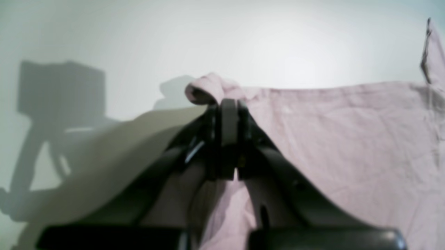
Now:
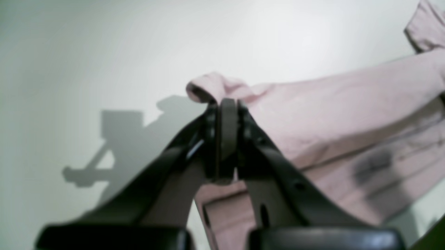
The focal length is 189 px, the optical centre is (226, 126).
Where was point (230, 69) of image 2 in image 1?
[297, 130]
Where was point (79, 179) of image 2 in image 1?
out of view
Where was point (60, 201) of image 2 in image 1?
out of view
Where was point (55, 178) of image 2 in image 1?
out of view
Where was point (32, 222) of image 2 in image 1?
out of view
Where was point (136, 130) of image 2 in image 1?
hidden
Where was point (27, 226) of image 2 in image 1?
out of view
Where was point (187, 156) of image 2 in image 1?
on the gripper
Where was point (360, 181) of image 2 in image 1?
out of view
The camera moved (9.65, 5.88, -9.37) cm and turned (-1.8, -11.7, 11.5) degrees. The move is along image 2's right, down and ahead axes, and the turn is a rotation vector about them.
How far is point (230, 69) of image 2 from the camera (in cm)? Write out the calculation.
Match in image 1: (297, 130)
Lens distortion: small
With the camera's turn undone = (297, 130) rotated by (1.8, 11.7, -11.5) degrees = (344, 104)
Parallax in x = 344 - 230 = 114 px
Pixels from centre = 344 - 226 = 118 px
Depth = (focal length · move right - pixels from centre · move ahead) / parallax = (189 · 9.65 - 118 · (-9.37)) / 114 = (1823.85 - (-1105.66)) / 114 = 2929.51 / 114 = 25.7 cm
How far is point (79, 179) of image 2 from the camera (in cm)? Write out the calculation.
Match in image 1: out of view, so can't triangulate
Depth ≈ 22.0 cm
